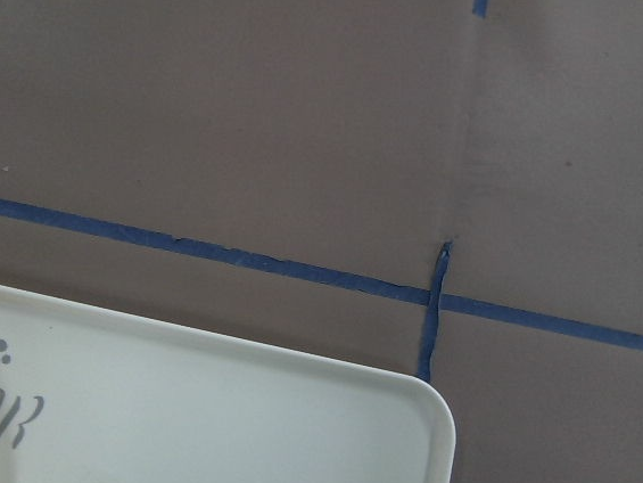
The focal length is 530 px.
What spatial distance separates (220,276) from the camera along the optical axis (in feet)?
1.054

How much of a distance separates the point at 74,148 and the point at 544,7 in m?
0.341

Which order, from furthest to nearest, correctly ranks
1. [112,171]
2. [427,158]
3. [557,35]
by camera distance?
[557,35] → [427,158] → [112,171]

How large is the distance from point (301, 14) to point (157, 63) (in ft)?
0.337

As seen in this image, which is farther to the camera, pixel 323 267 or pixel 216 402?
pixel 323 267

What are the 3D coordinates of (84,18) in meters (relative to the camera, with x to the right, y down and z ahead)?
(-0.155, -0.146, 0.343)

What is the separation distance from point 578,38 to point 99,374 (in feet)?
1.295

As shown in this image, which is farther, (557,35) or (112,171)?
(557,35)

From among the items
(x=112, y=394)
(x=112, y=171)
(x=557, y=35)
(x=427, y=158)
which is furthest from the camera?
(x=557, y=35)

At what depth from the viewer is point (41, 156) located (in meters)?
0.322

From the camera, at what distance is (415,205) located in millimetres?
346

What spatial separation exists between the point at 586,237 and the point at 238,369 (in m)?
0.244

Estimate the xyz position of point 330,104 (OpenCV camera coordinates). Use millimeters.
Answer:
(6, -91, 353)

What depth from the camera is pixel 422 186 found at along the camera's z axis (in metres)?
0.350

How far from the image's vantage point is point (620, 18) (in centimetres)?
39.6

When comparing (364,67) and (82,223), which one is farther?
(364,67)

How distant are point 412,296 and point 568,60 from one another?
208 millimetres

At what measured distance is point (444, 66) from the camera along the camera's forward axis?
14.53 inches

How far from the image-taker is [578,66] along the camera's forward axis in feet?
1.257

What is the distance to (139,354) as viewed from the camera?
304mm

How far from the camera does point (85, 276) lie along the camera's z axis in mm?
311

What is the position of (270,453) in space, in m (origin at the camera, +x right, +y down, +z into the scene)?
(-0.029, 0.122, 0.302)

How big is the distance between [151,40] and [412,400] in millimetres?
282
